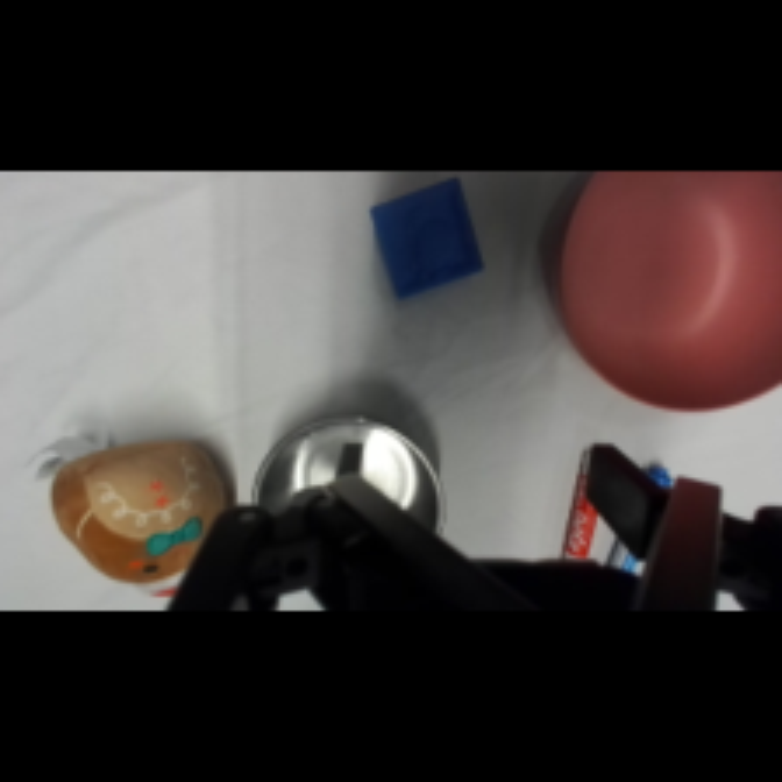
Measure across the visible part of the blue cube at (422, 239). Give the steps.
True span ~ 5.4 cm
Edge pixels: (383, 254), (469, 223)
Span in the image = sqrt((469 - 383)**2 + (254 - 223)**2) = 91 px
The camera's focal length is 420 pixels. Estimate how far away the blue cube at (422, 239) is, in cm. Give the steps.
Distance from the camera = focal length * true span / span in the image = 420 * 5.4 / 91 = 24.9 cm
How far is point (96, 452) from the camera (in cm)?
27.6
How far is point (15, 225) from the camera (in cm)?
30.3
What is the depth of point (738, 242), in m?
0.29
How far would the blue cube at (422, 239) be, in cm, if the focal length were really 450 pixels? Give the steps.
Distance from the camera = focal length * true span / span in the image = 450 * 5.4 / 91 = 26.7 cm
